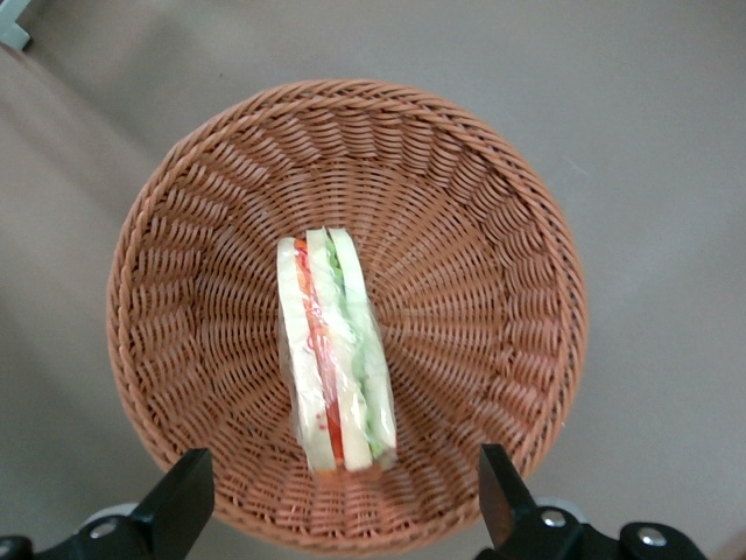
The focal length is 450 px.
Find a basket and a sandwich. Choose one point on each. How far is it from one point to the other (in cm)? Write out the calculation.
Basket: pixel (490, 233), depth ≈ 30.8 cm
Sandwich: pixel (335, 352), depth ≈ 23.7 cm
Gap across the image ≈ 12.2 cm
Depth gap = 30.8 − 23.7 = 7.1 cm
Total distance = √(gap across the image² + depth gap²) = √(12.2² + 7.1²) = 14.1 cm
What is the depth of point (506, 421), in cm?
29.7
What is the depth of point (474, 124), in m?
0.259
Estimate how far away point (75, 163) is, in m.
0.323
